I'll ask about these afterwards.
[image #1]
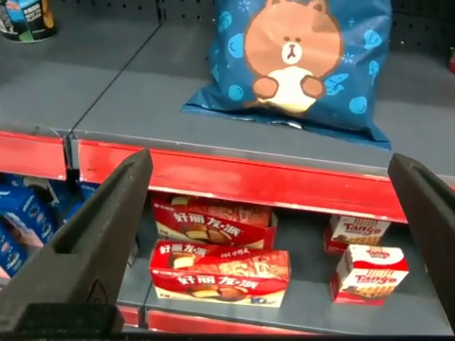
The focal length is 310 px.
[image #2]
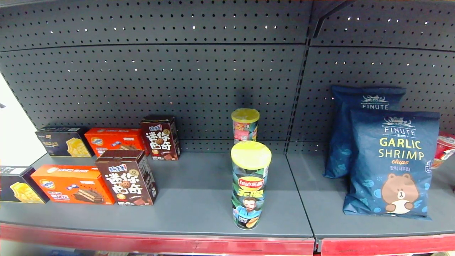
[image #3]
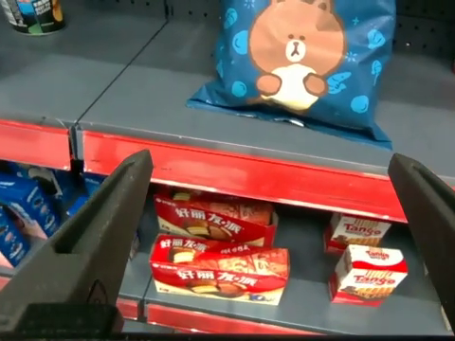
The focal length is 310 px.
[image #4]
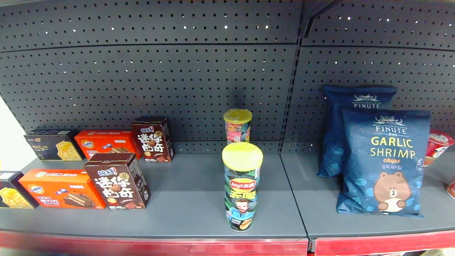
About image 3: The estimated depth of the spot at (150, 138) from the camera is 305 millimeters.
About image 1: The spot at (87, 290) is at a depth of 75 millimeters.
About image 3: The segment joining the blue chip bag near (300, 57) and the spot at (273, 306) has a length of 485 millimeters.
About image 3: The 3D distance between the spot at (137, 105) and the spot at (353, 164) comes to 225 millimeters.
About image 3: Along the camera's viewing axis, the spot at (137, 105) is 333 millimeters out.
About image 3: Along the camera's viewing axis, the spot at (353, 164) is 289 millimeters out.
